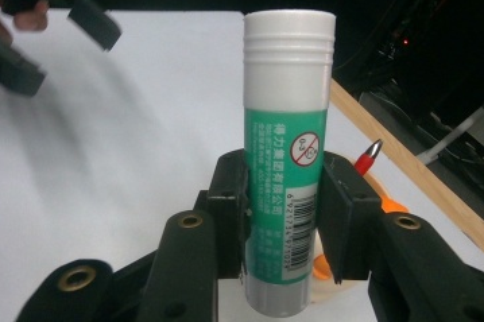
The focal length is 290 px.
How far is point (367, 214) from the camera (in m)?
0.072
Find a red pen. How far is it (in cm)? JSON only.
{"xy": [366, 159], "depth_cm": 22.7}
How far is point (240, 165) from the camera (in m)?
0.091
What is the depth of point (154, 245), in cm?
24.2
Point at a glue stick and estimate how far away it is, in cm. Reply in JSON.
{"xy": [289, 35], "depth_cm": 7.5}
